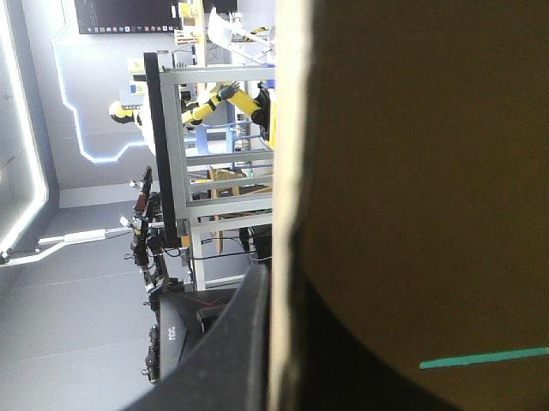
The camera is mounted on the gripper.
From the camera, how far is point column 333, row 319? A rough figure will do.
9 cm
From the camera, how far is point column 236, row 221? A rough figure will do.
220 cm
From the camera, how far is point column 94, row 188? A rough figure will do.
599 cm
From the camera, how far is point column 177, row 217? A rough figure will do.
206 cm
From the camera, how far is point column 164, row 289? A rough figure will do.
247 cm
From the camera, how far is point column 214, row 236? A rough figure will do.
248 cm
